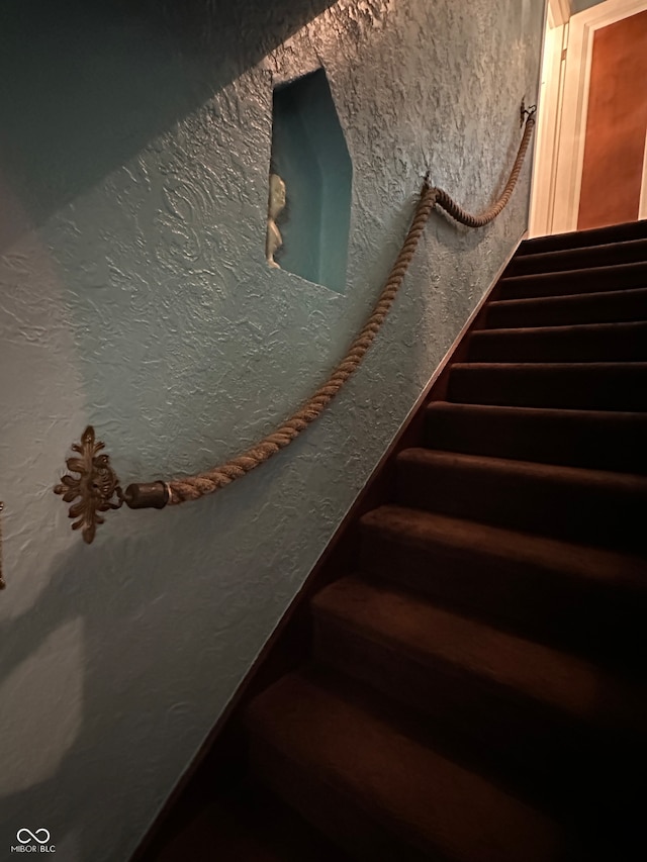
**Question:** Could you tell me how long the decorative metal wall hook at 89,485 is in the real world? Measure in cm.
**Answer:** 17.5 cm or so.

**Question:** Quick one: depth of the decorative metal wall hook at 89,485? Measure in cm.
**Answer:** Maybe 76.8 cm.

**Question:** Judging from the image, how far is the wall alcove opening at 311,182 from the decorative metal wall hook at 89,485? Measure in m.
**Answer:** I'd say 0.845 m.

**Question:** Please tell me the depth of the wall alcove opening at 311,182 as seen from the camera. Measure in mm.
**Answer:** Maybe 1198 mm.

